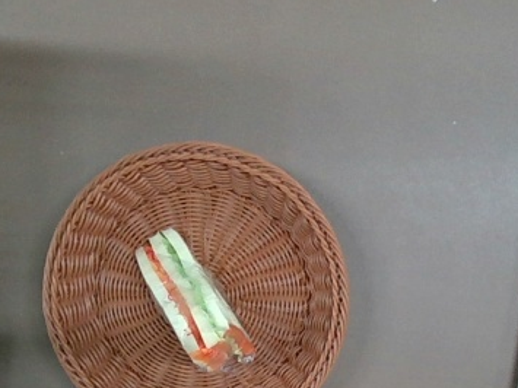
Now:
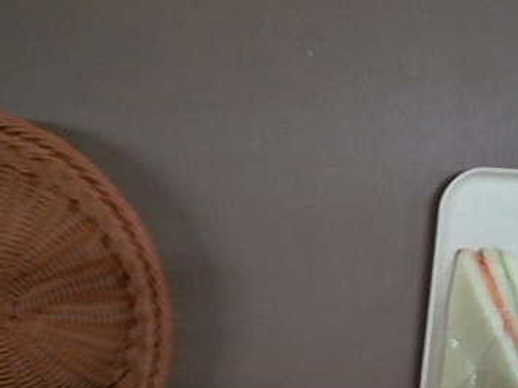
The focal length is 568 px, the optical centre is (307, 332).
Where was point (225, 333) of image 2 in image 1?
[373, 326]
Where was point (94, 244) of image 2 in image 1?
[286, 250]
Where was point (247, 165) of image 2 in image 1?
[402, 200]
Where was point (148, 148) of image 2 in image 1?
[331, 183]
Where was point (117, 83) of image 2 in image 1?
[314, 136]
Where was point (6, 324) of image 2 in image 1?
hidden
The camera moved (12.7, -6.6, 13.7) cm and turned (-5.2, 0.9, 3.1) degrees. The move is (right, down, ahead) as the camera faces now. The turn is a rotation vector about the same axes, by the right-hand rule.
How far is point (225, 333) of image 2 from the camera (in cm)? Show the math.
In image 1: (373, 326)
Lens distortion: small
Corrected for the turn = (373, 326) rotated by (5.2, -0.9, -3.1) degrees = (362, 271)
Disparity in x = 362 - 225 = 137 px
Pixels from centre = 362 - 307 = 55 px
Depth = (focal length · move right - pixels from centre · move ahead) / disparity = (568 · 12.7 - 55 · 13.7) / 137 = (7213.6 - 753.5) / 137 = 6460.1 / 137 = 47.2 cm
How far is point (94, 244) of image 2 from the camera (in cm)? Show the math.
In image 1: (286, 250)
Lens distortion: small
Corrected for the turn = (286, 250) rotated by (5.2, -0.9, -3.1) degrees = (271, 198)
Disparity in x = 271 - 94 = 177 px
Pixels from centre = 271 - 307 = -36 px
Depth = (focal length · move right - pixels from centre · move ahead) / disparity = (568 · 12.7 - (-36) · 13.7) / 177 = (7213.6 - (-493.2)) / 177 = 7706.8 / 177 = 43.5 cm
